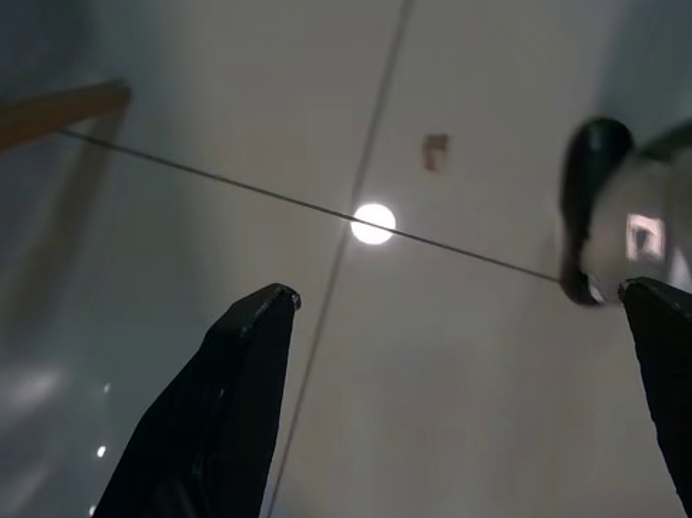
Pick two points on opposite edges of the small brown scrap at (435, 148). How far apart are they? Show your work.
True size ≈ 3.9 cm
Edges: (435, 134), (435, 171)
Size in pixels = 171 − 134 = 37 px
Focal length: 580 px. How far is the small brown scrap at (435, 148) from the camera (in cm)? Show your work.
Depth = focal length × true size ÷ size in pixels = 580 × 3.9 ÷ 37 = 61.1 cm
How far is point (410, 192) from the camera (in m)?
0.628
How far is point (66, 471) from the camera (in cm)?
83.3
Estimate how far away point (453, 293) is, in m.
0.657
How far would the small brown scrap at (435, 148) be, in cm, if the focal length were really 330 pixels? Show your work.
Depth = focal length × true size ÷ size in pixels = 330 × 3.9 ÷ 37 = 34.8 cm
